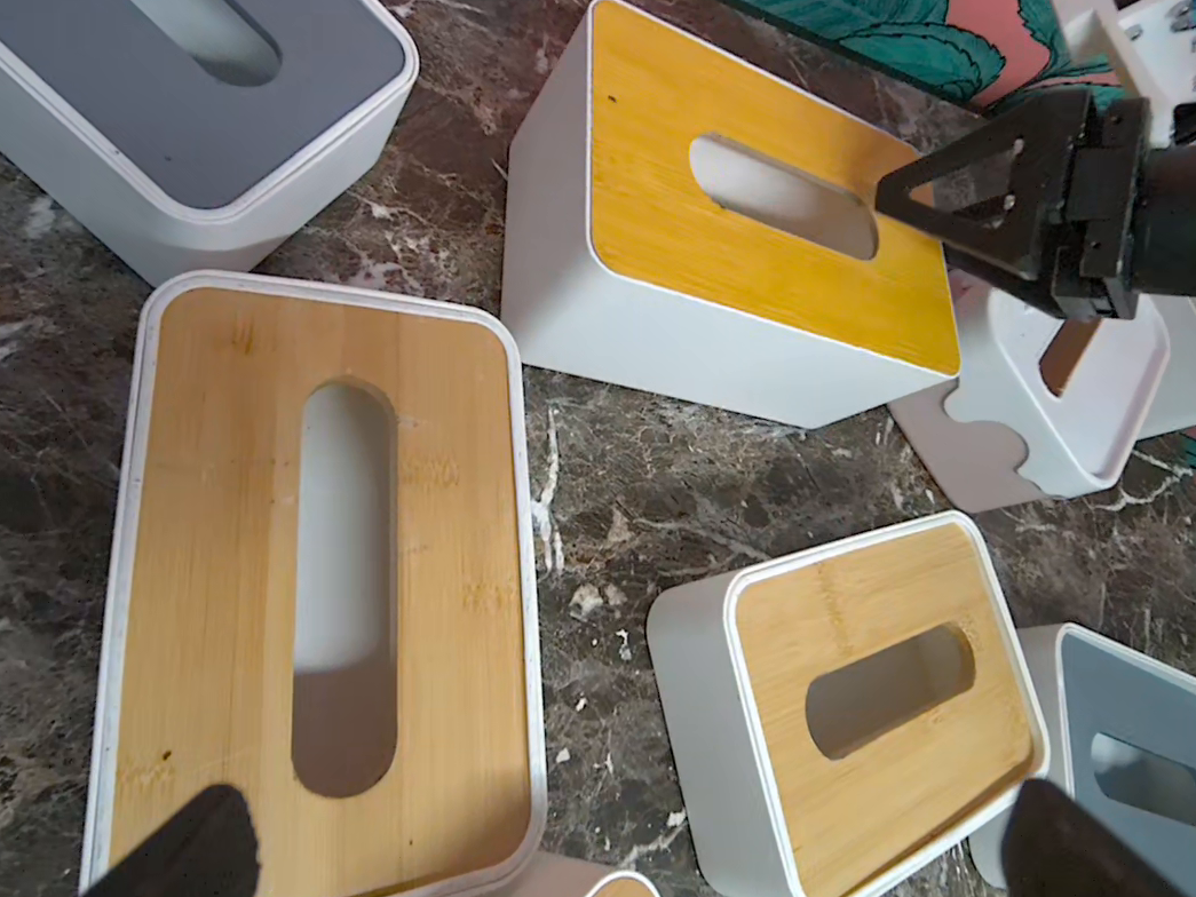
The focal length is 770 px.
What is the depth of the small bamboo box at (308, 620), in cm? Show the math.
Actual size ≈ 12.3 cm
Edges: (108, 601), (535, 643)
Apparent size = √((535 − 108)² + (643 − 601)²) = 429 px
Distance from the camera = focal length × actual size / apparent size = 770 × 12.3 / 429 = 22.1 cm
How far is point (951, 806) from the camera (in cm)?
33.3
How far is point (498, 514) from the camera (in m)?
0.266
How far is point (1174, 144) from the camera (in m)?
0.306
